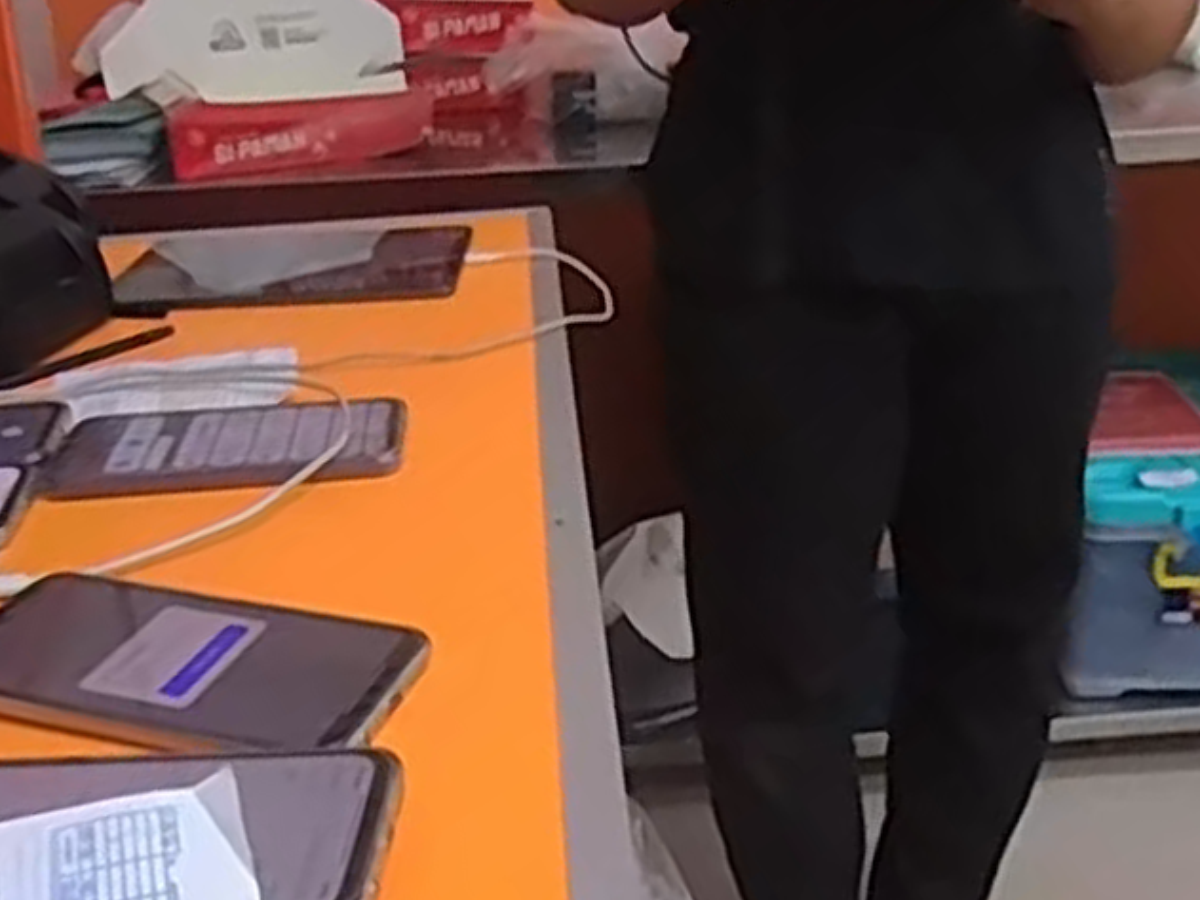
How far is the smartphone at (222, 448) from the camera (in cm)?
65.2
